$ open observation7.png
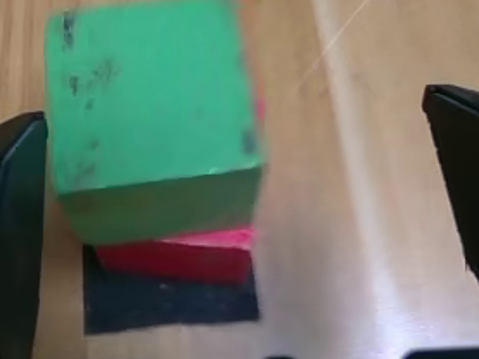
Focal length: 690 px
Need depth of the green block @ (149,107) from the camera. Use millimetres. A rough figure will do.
136mm

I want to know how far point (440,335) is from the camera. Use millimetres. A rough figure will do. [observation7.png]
203mm

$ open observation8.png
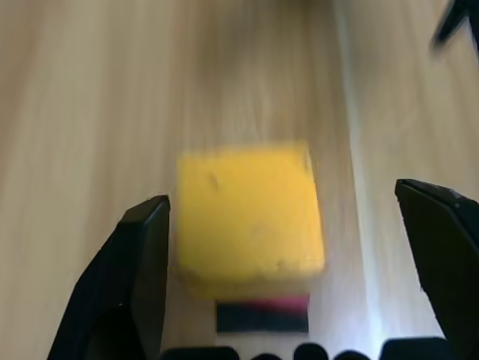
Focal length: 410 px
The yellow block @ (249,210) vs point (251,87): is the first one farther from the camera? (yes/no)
No

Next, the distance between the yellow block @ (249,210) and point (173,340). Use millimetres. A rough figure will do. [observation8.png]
110mm

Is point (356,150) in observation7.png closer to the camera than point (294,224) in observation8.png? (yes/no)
No

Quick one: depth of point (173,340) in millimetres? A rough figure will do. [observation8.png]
218mm

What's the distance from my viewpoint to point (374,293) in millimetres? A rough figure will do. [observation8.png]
224mm

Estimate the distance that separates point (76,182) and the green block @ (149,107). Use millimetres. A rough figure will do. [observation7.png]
21mm

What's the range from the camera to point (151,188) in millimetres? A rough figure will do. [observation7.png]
135mm

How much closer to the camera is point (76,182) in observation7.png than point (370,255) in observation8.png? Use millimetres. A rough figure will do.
102mm

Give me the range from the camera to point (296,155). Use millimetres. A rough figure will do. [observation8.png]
156mm

